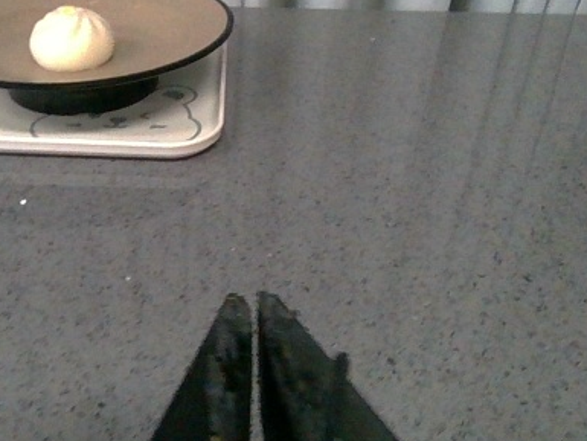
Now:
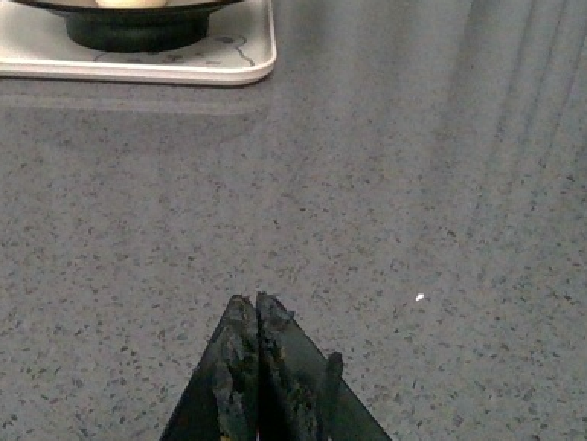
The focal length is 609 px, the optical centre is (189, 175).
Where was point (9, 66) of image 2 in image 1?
out of view
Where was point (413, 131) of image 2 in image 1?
[364, 217]
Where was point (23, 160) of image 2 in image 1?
out of view
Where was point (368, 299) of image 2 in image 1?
out of view
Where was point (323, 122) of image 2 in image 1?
[268, 207]
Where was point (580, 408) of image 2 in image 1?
out of view
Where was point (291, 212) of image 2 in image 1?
hidden
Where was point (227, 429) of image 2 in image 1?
on the gripper
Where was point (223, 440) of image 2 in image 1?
on the gripper
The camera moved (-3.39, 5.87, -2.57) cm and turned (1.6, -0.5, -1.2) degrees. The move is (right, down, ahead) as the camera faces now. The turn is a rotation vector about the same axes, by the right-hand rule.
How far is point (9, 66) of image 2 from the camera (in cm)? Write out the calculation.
Same point in image 1: out of view, so can't triangulate
Estimated depth ~ 40.4 cm
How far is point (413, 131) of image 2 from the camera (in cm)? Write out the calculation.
Same point in image 1: (364, 217)
Lens distortion: small
Without the rotation = (364, 217) rotated by (-1.6, 0.5, 1.2) degrees = (369, 238)
Parallax in y = 238 - 131 = 107 px
Pixels from centre = 238 - 175 = 63 px
Depth = (focal length * move down - pixels from centre * move ahead) / parallax = (609 * 5.87 - 63 * (-2.57)) / 107 = (3574.83 - (-161.91)) / 107 = 3736.74 / 107 = 34.9 cm
